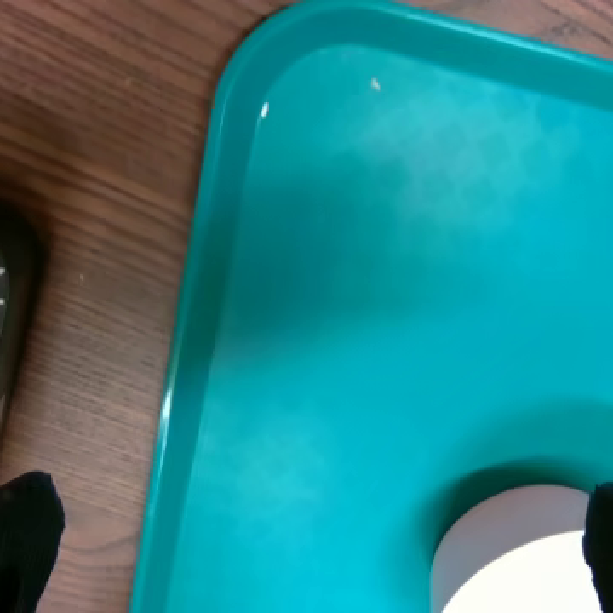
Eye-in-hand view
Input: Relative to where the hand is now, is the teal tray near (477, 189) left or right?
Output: right
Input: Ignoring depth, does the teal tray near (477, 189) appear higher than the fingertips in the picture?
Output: yes
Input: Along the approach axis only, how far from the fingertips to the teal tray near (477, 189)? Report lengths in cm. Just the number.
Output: 14.9
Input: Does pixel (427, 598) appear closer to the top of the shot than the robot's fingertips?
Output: no
